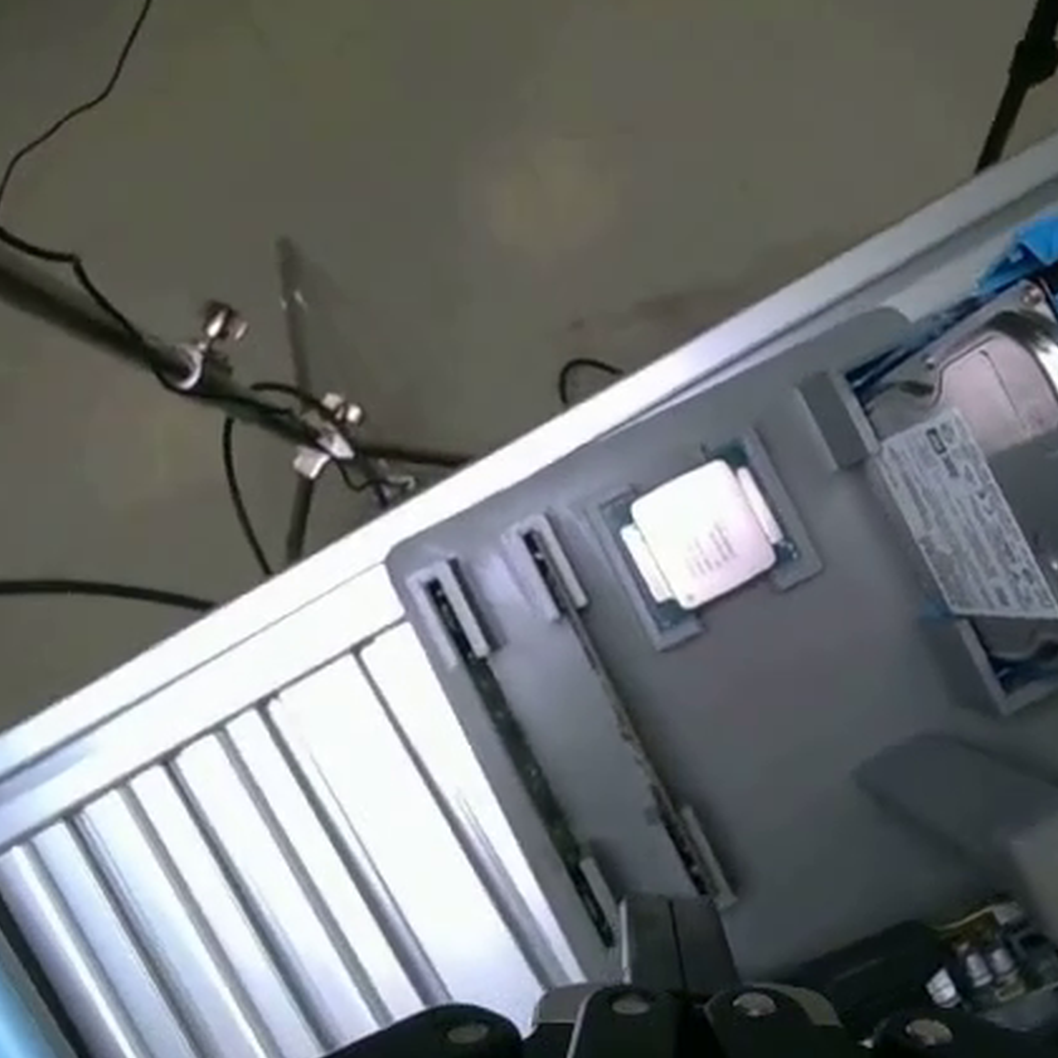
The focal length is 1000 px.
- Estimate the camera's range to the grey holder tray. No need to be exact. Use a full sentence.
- Relative to the camera, the grey holder tray sits at a depth of 0.35 m.
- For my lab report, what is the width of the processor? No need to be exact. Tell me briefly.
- The width of the processor is 0.05 m.
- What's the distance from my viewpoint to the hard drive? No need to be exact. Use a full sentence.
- The image puts the hard drive at a depth of 0.24 m.
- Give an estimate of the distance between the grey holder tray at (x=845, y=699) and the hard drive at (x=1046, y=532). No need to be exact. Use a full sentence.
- Going straight from the grey holder tray to the hard drive covers 0.12 m.
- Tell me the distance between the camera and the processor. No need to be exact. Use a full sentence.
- Along the camera's viewing axis, the processor is 0.34 m out.
